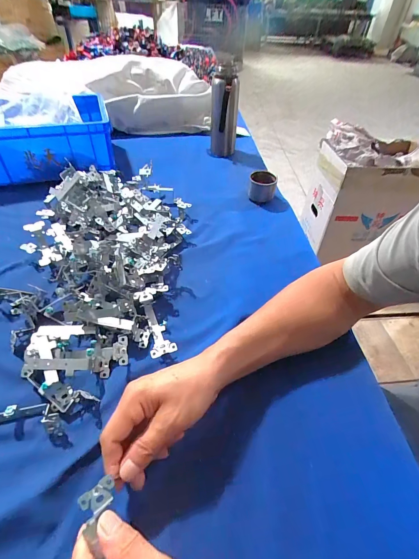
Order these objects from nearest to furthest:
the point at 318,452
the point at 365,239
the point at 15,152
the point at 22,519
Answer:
the point at 22,519 < the point at 318,452 < the point at 15,152 < the point at 365,239

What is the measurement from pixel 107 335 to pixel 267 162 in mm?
2262

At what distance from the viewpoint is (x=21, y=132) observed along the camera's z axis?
59.6 centimetres

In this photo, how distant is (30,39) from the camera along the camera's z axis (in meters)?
2.054

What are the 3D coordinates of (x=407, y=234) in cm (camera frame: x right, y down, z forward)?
(20.5, -4.7, 29.7)

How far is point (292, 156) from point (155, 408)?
8.536 feet

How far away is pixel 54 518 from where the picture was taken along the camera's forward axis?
26.1 cm

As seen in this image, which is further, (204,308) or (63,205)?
(63,205)

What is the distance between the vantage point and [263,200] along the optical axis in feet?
2.173

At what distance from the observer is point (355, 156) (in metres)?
1.160

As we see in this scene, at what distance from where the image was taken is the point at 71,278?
42.6 centimetres

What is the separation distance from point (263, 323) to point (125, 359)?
17.3 centimetres

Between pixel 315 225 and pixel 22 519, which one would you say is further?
pixel 315 225

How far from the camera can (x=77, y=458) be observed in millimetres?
292

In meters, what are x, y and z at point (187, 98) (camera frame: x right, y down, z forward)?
(-0.070, -0.587, 0.931)

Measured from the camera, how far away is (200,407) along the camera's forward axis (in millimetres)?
279

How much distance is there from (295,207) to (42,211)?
5.526 feet

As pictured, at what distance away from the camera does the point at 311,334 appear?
36.4 centimetres

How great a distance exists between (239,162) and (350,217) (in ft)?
1.767

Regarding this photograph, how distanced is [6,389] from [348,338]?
1.438 ft

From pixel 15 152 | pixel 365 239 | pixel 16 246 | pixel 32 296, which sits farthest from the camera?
pixel 365 239

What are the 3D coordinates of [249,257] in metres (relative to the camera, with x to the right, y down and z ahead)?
(0.075, -0.041, 0.539)

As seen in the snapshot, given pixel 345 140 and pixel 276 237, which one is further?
pixel 345 140
